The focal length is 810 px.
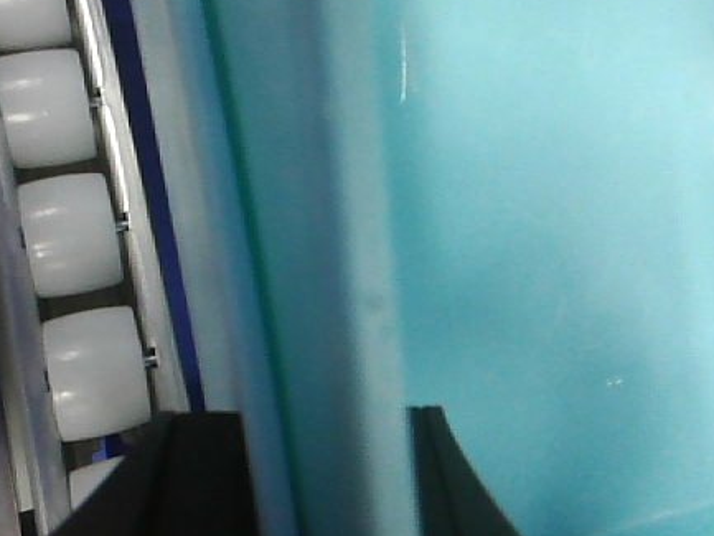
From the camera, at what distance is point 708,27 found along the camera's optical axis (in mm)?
222

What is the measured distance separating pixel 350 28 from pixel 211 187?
24mm

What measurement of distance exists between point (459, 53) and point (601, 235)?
0.062 m

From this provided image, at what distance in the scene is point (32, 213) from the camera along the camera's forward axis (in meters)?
0.217

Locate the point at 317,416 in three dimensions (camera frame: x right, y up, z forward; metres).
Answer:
(-0.004, -0.014, 0.077)

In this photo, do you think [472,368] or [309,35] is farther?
[472,368]

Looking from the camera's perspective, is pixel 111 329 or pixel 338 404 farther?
pixel 111 329

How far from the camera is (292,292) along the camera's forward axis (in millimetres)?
75

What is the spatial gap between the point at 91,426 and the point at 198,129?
154 millimetres

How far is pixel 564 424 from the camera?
227 millimetres

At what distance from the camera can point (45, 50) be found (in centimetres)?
23.0

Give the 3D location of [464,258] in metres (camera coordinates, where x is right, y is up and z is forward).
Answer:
(0.028, 0.003, 0.217)

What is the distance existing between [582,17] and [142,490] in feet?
0.570

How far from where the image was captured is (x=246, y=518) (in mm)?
87

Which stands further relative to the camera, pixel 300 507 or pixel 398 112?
pixel 398 112

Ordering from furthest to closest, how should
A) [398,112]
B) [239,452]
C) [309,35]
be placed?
[398,112] > [239,452] > [309,35]

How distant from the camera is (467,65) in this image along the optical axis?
20.9cm

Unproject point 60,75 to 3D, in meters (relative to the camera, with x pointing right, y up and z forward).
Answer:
(-0.086, 0.056, 0.227)

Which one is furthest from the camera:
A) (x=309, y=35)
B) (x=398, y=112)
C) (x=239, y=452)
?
(x=398, y=112)

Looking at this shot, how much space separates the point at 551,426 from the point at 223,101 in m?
0.170

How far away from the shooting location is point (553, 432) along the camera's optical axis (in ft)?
0.744

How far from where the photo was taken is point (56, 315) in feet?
0.717

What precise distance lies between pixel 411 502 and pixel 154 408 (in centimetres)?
15.5
